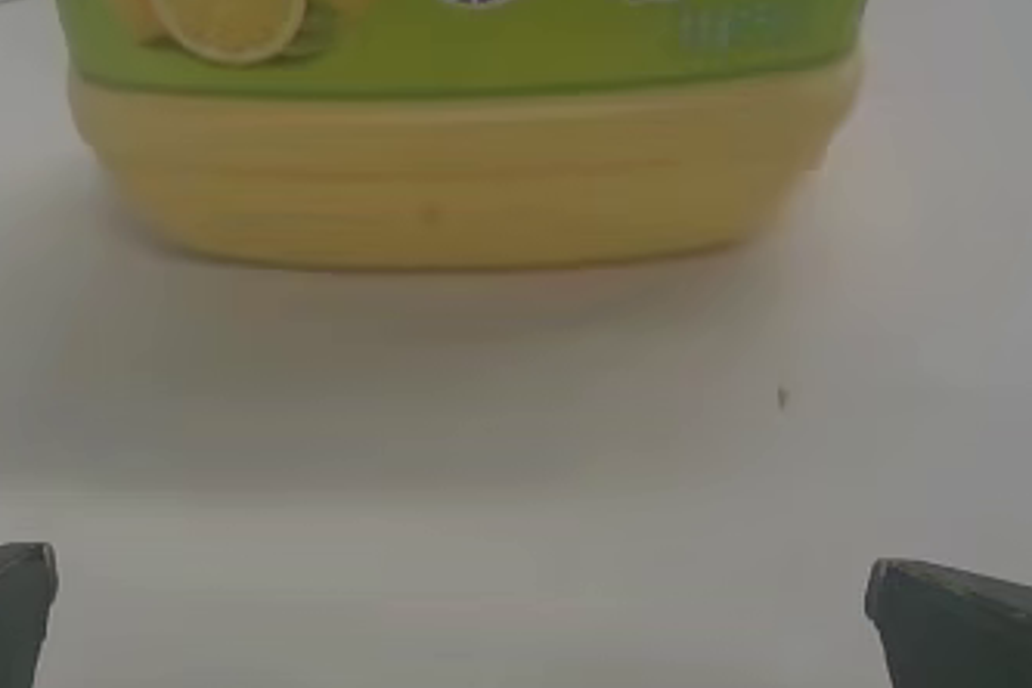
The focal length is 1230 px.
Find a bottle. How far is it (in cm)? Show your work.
Pixel: (398, 20)
Opposite edges: (63, 20), (860, 20)
Size in pixels = 860 - 63 = 797 px
True size ≈ 12.4 cm
Depth = focal length × true size / size in pixels = 1230 × 12.4 / 797 = 19.1 cm
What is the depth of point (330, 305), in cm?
21.4
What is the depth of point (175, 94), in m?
0.195
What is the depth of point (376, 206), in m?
0.206
